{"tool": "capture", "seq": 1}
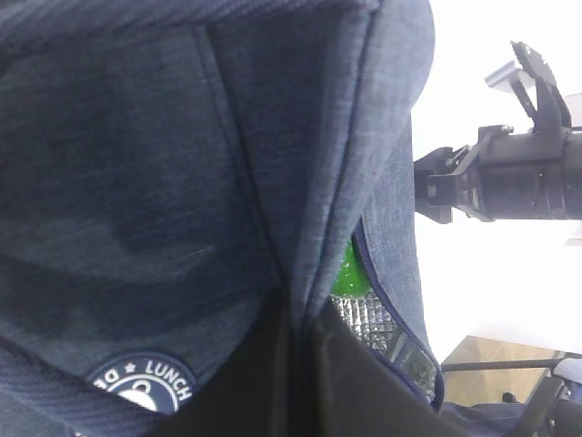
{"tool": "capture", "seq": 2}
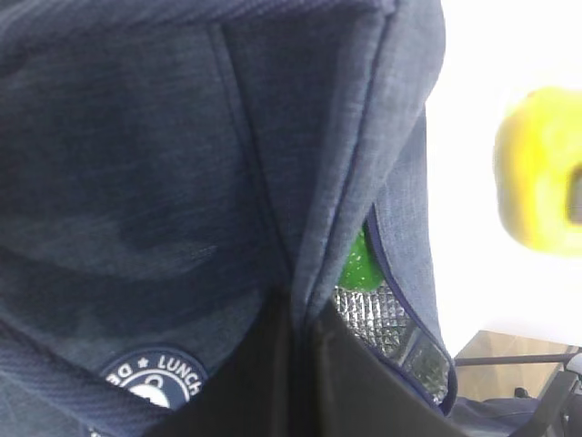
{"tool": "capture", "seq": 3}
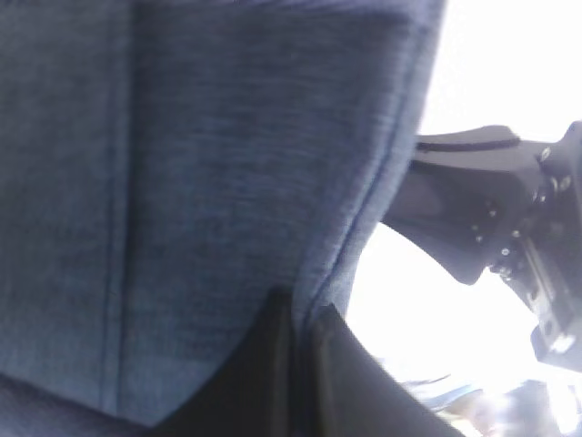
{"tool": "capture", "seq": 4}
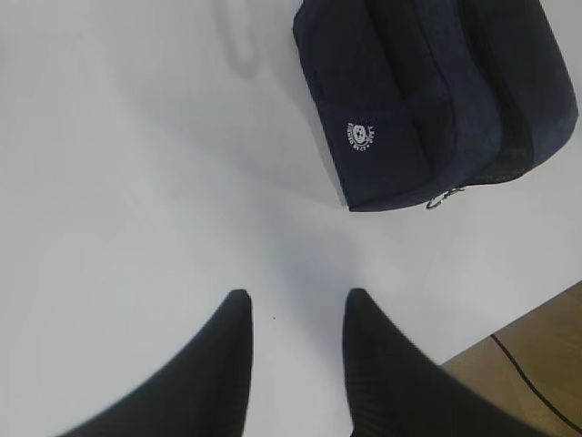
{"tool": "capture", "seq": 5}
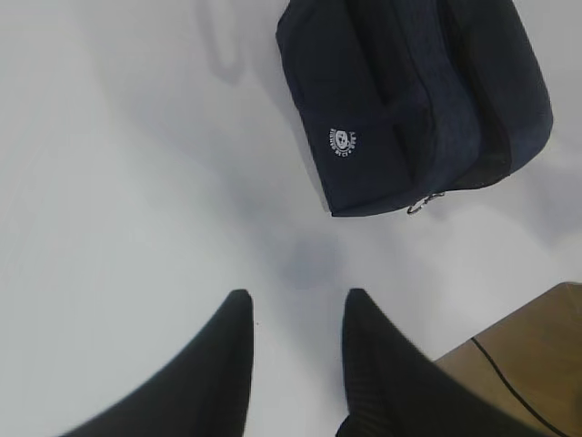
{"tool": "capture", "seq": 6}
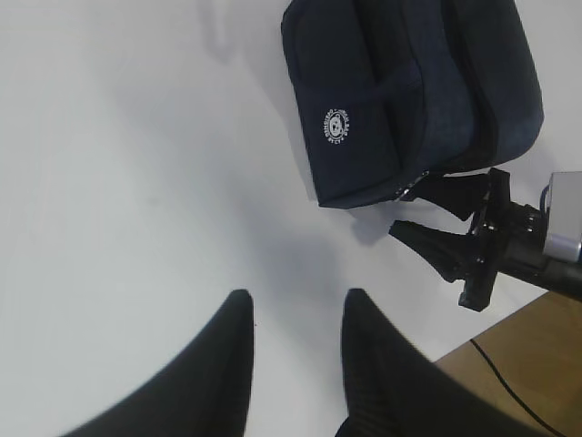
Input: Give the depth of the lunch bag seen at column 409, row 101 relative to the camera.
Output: 12.3 inches
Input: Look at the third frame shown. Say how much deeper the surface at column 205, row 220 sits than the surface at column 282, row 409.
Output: 2.0 inches
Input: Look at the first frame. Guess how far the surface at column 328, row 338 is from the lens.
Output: 3.6 inches
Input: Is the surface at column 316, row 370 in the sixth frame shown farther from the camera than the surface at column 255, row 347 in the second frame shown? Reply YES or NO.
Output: YES
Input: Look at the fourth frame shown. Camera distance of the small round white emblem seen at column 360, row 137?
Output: 16.9 inches
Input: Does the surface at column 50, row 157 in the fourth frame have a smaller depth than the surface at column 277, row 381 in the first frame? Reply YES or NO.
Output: NO
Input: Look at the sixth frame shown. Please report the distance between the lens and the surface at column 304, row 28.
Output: 16.4 inches
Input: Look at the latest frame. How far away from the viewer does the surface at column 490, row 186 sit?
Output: 13.4 inches
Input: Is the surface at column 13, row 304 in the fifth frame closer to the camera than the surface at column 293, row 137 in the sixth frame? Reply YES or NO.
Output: YES
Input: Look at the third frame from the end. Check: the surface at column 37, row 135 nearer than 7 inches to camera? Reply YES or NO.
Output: NO
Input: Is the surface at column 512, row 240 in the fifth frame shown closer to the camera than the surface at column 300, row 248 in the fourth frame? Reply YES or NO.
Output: NO
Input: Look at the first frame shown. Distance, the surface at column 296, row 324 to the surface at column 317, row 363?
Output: 0.7 inches
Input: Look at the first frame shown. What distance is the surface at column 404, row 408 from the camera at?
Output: 2.7 inches
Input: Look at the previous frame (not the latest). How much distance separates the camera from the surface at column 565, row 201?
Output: 22.3 inches
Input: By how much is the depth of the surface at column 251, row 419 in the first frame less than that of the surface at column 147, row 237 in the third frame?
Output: 2.3 inches
